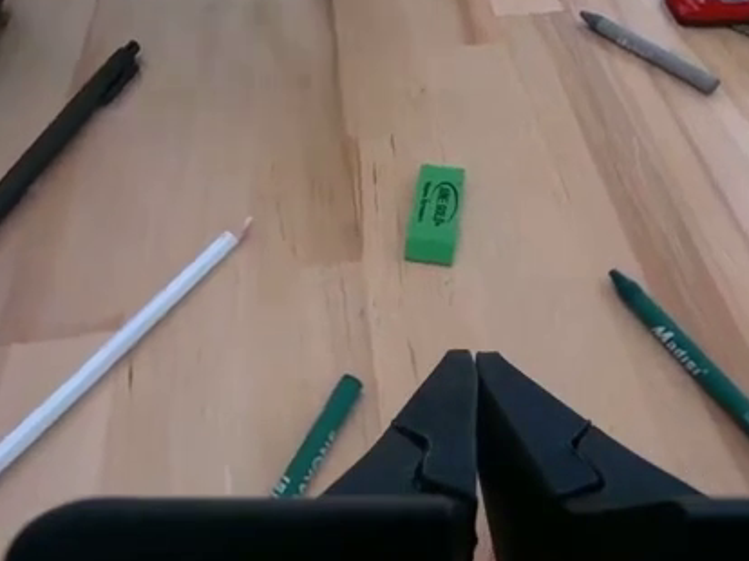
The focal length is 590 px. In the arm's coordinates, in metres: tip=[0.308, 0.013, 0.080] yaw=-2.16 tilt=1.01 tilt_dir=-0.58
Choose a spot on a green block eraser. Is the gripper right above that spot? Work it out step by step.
Green block eraser: pixel (435, 216)
Where the gripper would land: (456, 511)
Error right in the image ≈ -0.006 m
Error up in the image ≈ 0.115 m
Image right, in the arm's axes = (cos(yaw), sin(yaw)) = (cos(-2.16), sin(-2.16)) = (-0.556, -0.831)
Image up, in the arm's axes = (-sin(yaw), cos(yaw)) = (0.831, -0.556)
Move = error right · image right + error up · image up = -0.006 · (-0.556, -0.831) + 0.115 · (0.831, -0.556) = (0.099, -0.059) m
New position = tip + move = (0.308, 0.013) + (0.099, -0.059) = (0.407, -0.046) m
Distance to move = √(0.099² + (-0.059)²) = 0.115 m
Lined up (within 0.02 m)? 0.115 ≥ 0.02, so no
